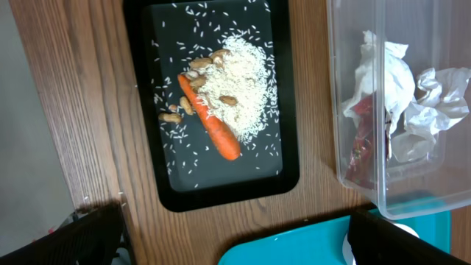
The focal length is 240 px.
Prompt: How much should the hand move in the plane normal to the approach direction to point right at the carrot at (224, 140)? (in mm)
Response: left by 15 and down by 73

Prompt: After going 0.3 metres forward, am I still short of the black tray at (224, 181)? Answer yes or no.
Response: no

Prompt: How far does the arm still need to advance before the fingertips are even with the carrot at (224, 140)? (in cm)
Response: 20.4

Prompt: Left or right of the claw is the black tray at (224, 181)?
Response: left

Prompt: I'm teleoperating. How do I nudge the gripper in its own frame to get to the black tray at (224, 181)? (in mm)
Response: left by 17, down by 142 and forward by 209

